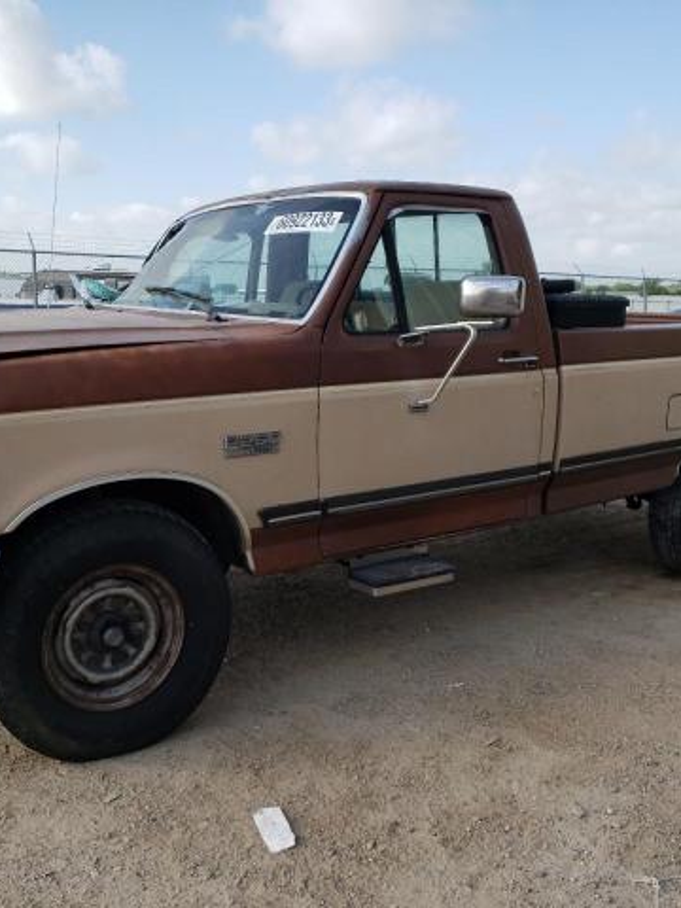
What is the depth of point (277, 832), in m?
2.926
